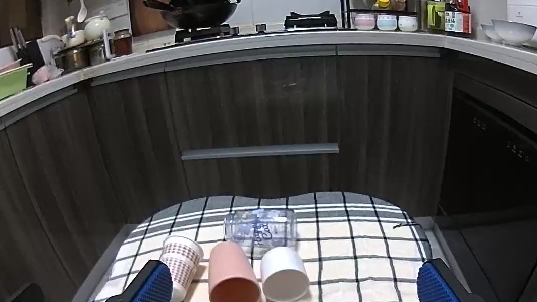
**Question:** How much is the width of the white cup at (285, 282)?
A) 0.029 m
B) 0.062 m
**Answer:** B

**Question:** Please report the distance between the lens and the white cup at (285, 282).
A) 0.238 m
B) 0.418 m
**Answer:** B

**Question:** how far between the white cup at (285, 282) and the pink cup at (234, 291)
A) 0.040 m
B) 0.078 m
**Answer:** B

